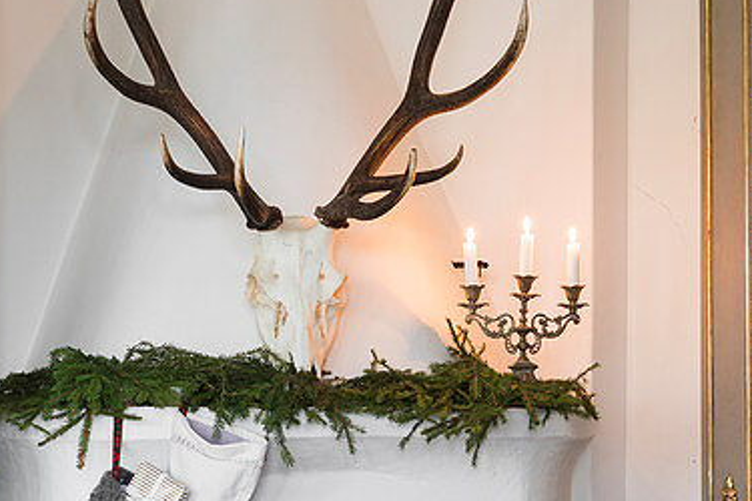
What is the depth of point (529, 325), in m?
3.998
